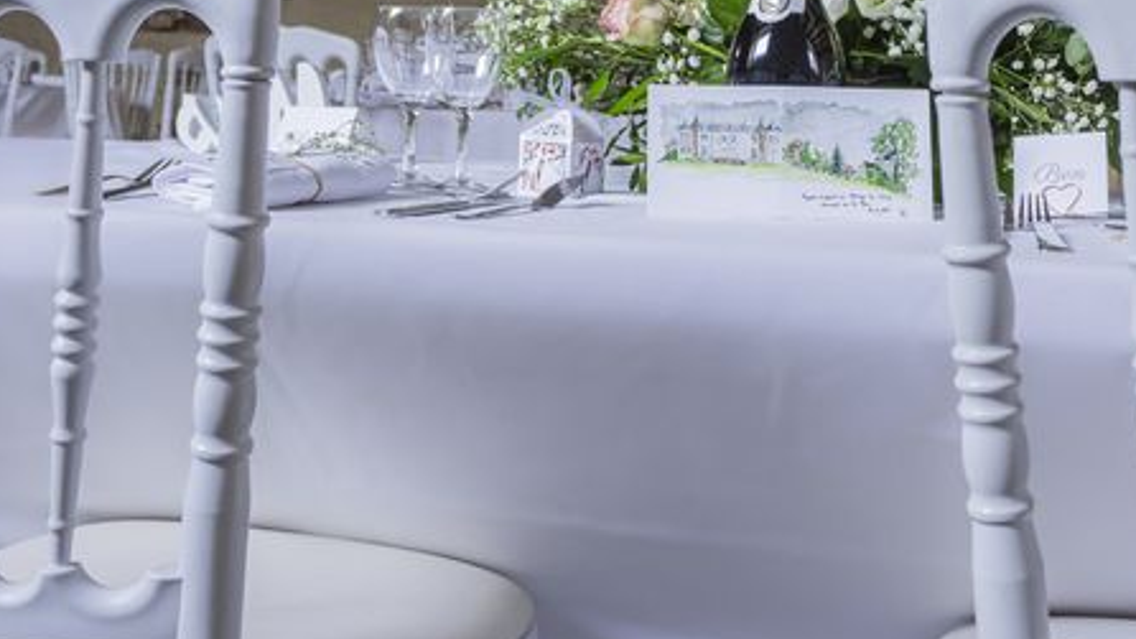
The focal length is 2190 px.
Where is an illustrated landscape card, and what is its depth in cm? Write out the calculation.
Location: (788, 154)
Edge pixels: (648, 148), (930, 159)
Apparent size = sqrt((930 - 648)^2 + (159 - 148)^2) = 282 px
Physical size ≈ 20.2 cm
Depth = focal length * physical size / apparent size = 2190 * 20.2 / 282 = 156.9 cm
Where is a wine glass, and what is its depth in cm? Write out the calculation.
Location: (467, 80)
Edge pixels: (462, 189), (472, 8)
Apparent size = sqrt((472 - 462)^2 + (189 - 8)^2) = 181 px
Physical size ≈ 15.2 cm
Depth = focal length * physical size / apparent size = 2190 * 15.2 / 181 = 183.9 cm
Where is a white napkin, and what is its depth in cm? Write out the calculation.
Location: (286, 179)
Edge pixels: (156, 184), (393, 174)
Apparent size = sqrt((393 - 156)^2 + (184 - 174)^2) = 237 px
Physical size ≈ 17.5 cm
Depth = focal length * physical size / apparent size = 2190 * 17.5 / 237 = 161.7 cm
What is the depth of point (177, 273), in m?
1.509
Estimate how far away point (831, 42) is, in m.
1.794
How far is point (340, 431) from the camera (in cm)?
150.9
